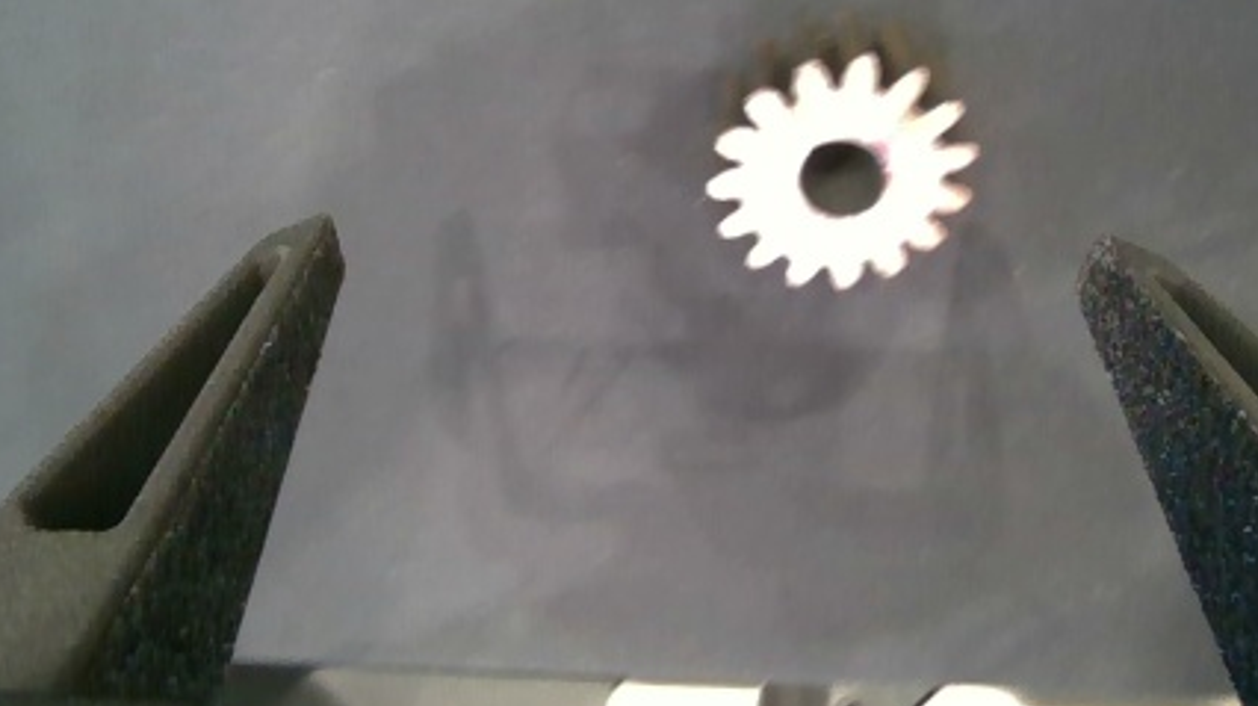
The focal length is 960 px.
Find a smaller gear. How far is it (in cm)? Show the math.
Location: (843, 175)
Edges: (727, 238), (961, 106)
Size in the image = √((961 − 727)² + (238 − 106)²) = 269 px
Physical size ≈ 4.3 cm
Depth = focal length × physical size ÷ size in the image = 960 × 4.3 ÷ 269 = 15.3 cm
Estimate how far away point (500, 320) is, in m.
0.207
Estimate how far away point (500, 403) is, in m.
0.220
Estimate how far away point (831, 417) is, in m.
0.216
